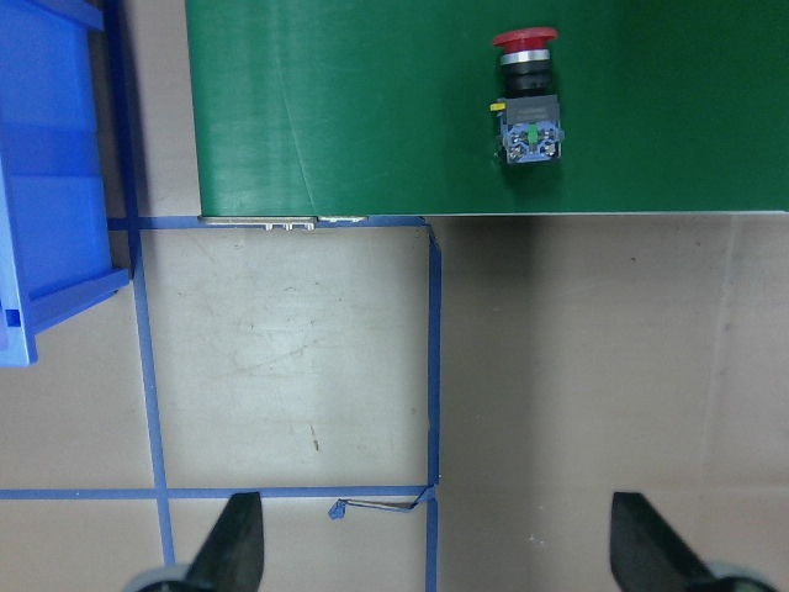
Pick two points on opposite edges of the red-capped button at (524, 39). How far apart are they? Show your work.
Real size ≈ 3.8 cm
Opposite edges: (493, 44), (557, 35)
Size in the image = √((557 − 493)² + (44 − 35)²) = 65 px
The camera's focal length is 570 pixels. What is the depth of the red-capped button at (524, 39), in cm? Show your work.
Depth = focal length × real size ÷ size in the image = 570 × 3.8 ÷ 65 = 33.3 cm
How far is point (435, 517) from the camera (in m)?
0.514
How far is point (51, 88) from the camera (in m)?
0.372
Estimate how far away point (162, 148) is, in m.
0.440
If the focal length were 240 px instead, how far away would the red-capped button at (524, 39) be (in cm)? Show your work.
Depth = focal length × real size ÷ size in the image = 240 × 3.8 ÷ 65 = 14.0 cm
